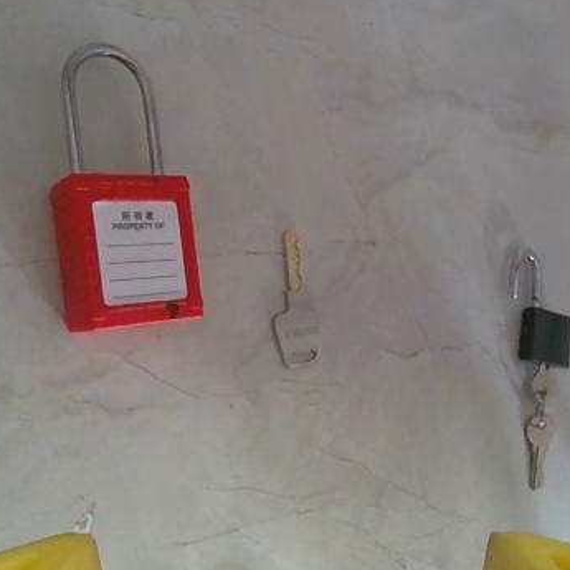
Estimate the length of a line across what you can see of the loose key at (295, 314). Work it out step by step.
Physical size ≈ 5.3 cm
Edge pixels: (295, 232), (295, 367)
Apparent size = 367 - 232 = 135 px
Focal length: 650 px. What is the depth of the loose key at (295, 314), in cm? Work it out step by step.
Distance from the camera = focal length * physical size / apparent size = 650 * 5.3 / 135 = 25.5 cm
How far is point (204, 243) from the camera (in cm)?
22.9
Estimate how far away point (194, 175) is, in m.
0.23
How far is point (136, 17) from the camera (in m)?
0.22
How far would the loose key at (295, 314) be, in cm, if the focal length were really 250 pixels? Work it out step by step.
Distance from the camera = focal length * physical size / apparent size = 250 * 5.3 / 135 = 9.8 cm
